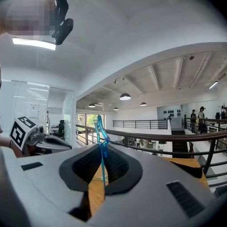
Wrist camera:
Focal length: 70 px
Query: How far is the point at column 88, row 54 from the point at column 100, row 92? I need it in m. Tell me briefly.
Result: Somewhere around 3.42 m.
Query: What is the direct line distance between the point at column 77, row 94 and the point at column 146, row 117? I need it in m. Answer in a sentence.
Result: I'd say 5.70 m.
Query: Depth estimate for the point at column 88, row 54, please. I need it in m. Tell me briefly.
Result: 1.84 m.
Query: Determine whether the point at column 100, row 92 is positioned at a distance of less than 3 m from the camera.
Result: No
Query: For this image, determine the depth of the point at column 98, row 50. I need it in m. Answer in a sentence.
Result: It's roughly 1.61 m from the lens.
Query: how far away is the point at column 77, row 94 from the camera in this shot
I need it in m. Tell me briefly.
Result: Approximately 2.28 m.
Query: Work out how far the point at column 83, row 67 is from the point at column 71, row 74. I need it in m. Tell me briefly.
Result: Estimated: 0.55 m.
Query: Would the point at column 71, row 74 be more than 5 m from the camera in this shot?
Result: No
